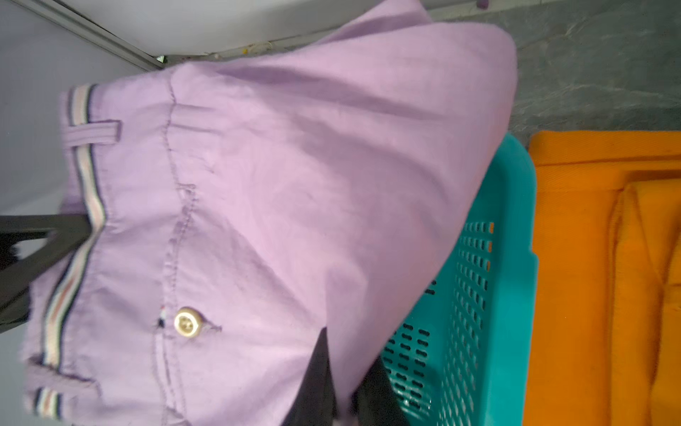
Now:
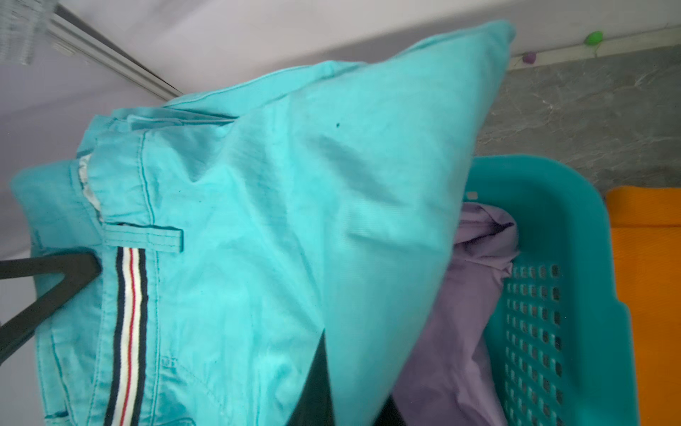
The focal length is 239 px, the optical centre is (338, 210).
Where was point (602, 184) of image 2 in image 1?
[529, 130]
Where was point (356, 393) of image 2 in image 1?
moved
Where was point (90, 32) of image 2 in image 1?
out of view
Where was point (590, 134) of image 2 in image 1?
[525, 83]
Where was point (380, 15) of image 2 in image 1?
out of view
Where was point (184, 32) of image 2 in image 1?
out of view
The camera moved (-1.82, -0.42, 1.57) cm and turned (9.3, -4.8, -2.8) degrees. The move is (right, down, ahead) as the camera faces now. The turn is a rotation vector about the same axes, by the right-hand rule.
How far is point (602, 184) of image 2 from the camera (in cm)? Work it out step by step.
Same point in image 1: (529, 130)
Lens distortion: small
With the camera's turn undone = (529, 130) rotated by (-9.3, 4.8, 2.8) degrees = (559, 177)
Shift in x = 559 - 602 = -43 px
Pixels from centre = 559 - 338 = 221 px
Depth = (focal length × move right - pixels from centre × move ahead) / shift = (239 × (-1.82) - 221 × 1.57) / (-43) = (-434.98 - 346.97) / (-43) = -781.95 / (-43) = 18.2 cm
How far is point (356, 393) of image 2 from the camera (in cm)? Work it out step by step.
Same point in image 1: it moved, so can't triangulate
Depth by eye ≈ 6.4 cm
